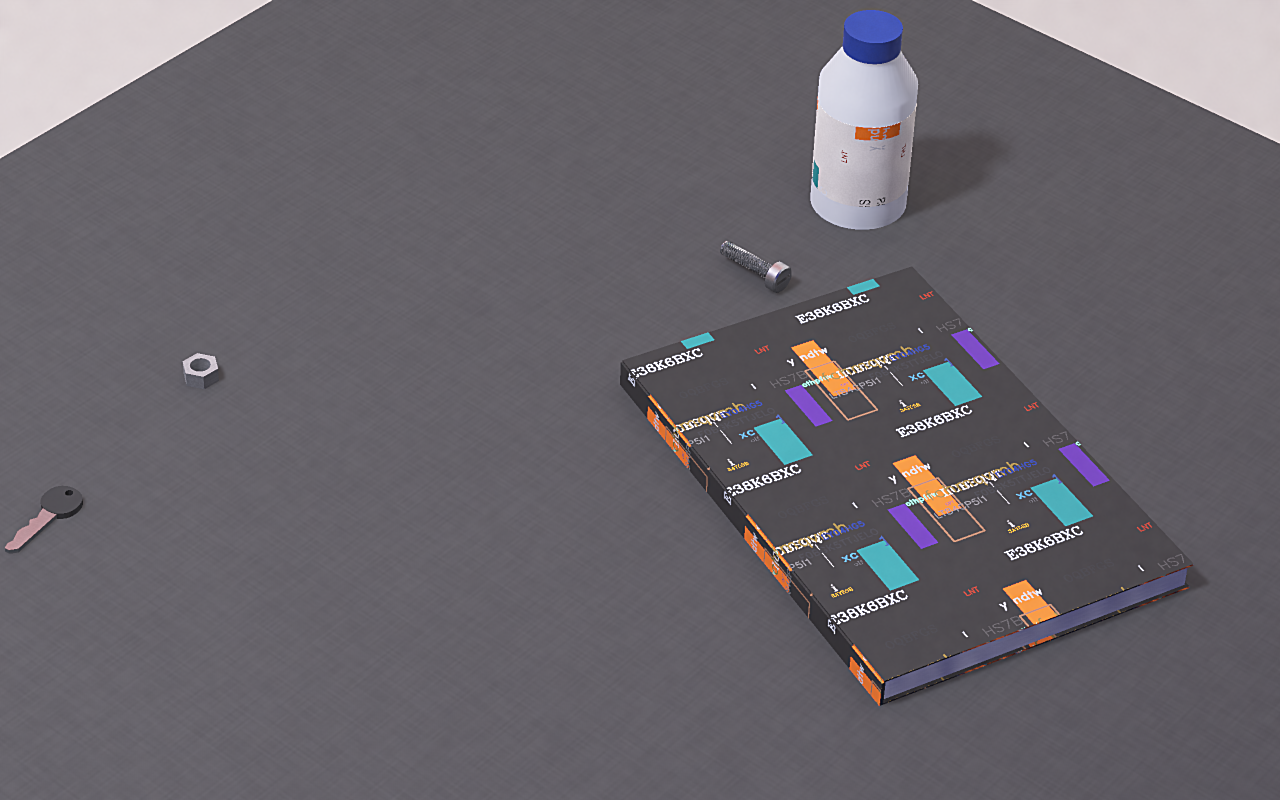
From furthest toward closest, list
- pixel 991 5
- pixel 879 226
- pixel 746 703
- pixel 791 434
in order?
pixel 991 5
pixel 879 226
pixel 791 434
pixel 746 703

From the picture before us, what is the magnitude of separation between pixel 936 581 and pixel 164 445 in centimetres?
38.0

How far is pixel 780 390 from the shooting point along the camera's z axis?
63.35 inches

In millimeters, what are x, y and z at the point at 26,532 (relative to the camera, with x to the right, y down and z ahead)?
(-287, 62, 1537)

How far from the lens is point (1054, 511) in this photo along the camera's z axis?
1548 millimetres

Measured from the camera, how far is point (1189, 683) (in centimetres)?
148.6

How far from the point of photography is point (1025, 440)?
5.203ft

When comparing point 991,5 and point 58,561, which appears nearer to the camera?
point 58,561

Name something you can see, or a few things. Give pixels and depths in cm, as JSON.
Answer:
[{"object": "key", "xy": [50, 511], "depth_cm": 154.7}, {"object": "bolt", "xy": [768, 271], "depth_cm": 168.4}]

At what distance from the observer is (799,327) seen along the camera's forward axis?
1.646 meters

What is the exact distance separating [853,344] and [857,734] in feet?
0.829

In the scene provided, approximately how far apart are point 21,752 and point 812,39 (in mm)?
671

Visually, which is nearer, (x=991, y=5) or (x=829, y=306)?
(x=829, y=306)

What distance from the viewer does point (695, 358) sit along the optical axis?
1.626m

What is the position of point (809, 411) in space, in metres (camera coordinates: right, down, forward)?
(0.082, 0.006, 1.598)

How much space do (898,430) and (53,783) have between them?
440 mm

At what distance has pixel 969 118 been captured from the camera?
1812mm

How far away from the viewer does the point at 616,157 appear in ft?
5.829
